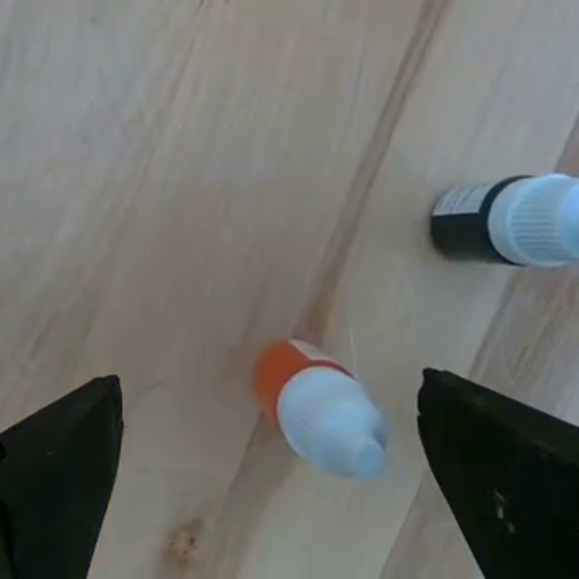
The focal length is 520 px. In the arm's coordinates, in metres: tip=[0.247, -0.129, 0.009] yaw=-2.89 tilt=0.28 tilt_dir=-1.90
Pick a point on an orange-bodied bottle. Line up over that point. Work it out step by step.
Orange-bodied bottle: at (319, 409)
Where the gripper would land: (256, 375)
Error right in the picture ≈ 0.008 m
Error up in the picture ≈ -0.001 m
Picture right, in the arm's axes = (cos(yaw), sin(yaw)) = (cos(-2.89), sin(-2.89)) = (-0.969, -0.249)
Picture up, in the arm's axes = (-sin(yaw), cos(yaw)) = (0.249, -0.969)
Move = error right × picture right + error up × picture up = 0.008 × (-0.969, -0.249) + (-0.001) × (0.249, -0.969) = (-0.008, -0.001) m
Target = tip + move = (0.247, -0.129) + (-0.008, -0.001) = (0.239, -0.130) m
Length of the move = √((-0.008)² + (-0.001)²) = 0.008 m
Lined up to begin with (within 0.02 m)? 0.008 < 0.02, so yes
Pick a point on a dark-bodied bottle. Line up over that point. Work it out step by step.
Dark-bodied bottle: at (536, 217)
Where the gripper would land: (256, 375)
Error right in the picture ≈ 0.049 m
Error up in the picture ≈ 0.035 m
Picture right, in the arm's axes = (cos(yaw), sin(yaw)) = (cos(-2.89), sin(-2.89)) = (-0.969, -0.249)
Picture up, in the arm's axes = (-sin(yaw), cos(yaw)) = (0.249, -0.969)
Move = error right × picture right + error up × picture up = 0.049 × (-0.969, -0.249) + 0.035 × (0.249, -0.969) = (-0.039, -0.046) m
Target = tip + move = (0.247, -0.129) + (-0.039, -0.046) = (0.208, -0.175) m
Length of the move = √((-0.039)² + (-0.046)²) = 0.060 m
Lined up to begin with (within 0.02 m)? 0.060 ≥ 0.02, so no
